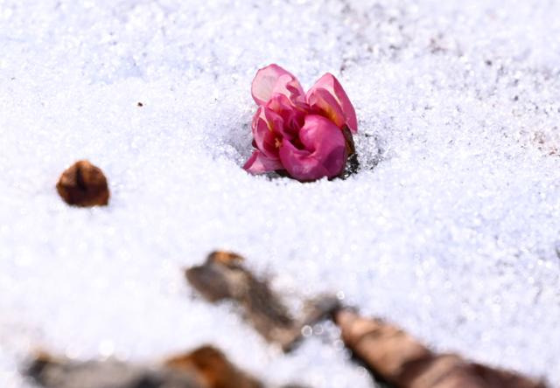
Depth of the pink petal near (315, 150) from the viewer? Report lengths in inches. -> 8.5 in from the camera.
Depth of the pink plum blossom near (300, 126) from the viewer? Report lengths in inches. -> 8.7 in from the camera.
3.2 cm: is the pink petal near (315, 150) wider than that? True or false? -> false
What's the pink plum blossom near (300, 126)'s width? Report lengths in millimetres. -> Close to 24 mm.
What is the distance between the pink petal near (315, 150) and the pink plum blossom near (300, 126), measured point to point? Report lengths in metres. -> It comes to 0.008 m.
